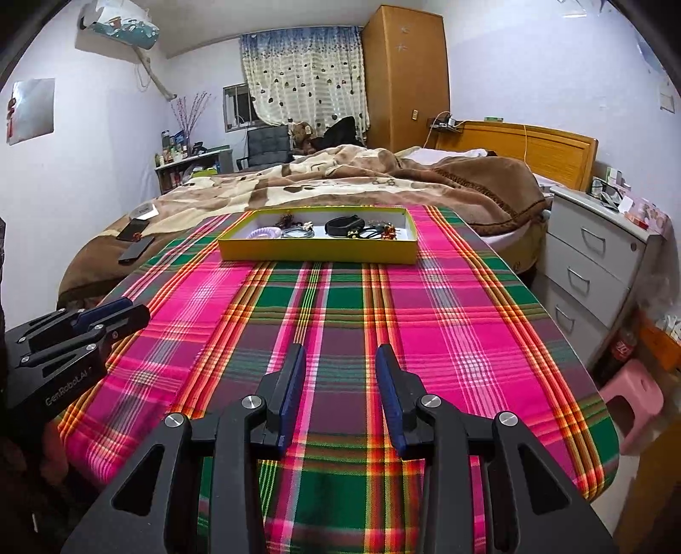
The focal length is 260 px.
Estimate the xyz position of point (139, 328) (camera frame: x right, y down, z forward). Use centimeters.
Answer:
(-14.7, 3.1, 15.1)

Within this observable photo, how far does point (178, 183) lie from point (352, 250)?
2651 mm

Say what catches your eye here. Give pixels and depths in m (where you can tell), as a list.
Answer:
- lilac coil bracelet (265, 232)
- black band (344, 225)
- pink stool (634, 396)
- shallow yellow tray (317, 254): 0.339 m

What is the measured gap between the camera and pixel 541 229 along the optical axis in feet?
2.28

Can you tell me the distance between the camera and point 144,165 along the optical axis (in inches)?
68.48

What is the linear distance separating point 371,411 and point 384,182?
3.492ft

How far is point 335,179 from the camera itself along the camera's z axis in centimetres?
117.0

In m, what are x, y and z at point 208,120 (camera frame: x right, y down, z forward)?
(-1.416, -1.805, 2.178)

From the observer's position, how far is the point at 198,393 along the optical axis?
17.0cm

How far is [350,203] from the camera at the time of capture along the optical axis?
81.2 centimetres

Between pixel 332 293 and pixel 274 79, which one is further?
pixel 274 79

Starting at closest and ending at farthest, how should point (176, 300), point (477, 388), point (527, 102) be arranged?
point (477, 388) < point (176, 300) < point (527, 102)

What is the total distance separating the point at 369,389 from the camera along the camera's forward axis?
17.5 cm

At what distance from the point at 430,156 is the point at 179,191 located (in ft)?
5.04

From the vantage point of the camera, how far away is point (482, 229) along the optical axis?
692 millimetres

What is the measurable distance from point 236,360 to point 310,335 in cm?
6.9

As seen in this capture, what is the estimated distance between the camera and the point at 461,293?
0.883ft

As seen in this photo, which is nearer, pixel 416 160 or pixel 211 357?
pixel 211 357
